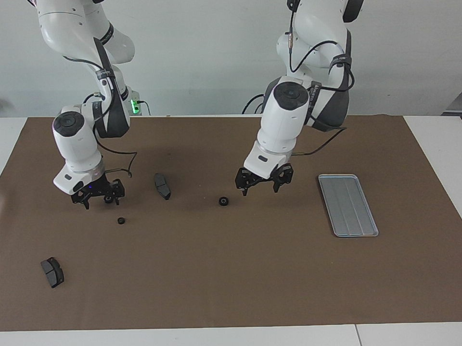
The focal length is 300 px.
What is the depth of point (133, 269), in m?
0.864
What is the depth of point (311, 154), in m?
1.130
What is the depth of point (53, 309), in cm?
79.7
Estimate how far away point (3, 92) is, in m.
1.851
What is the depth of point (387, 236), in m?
0.946
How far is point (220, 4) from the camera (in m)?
1.486
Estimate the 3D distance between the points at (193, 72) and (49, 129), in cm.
93.8
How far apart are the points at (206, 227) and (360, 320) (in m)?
0.494
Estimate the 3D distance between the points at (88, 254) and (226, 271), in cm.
41.7
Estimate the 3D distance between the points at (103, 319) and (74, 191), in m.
0.353
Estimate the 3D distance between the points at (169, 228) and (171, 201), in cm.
9.7
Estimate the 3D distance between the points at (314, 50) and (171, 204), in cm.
62.2
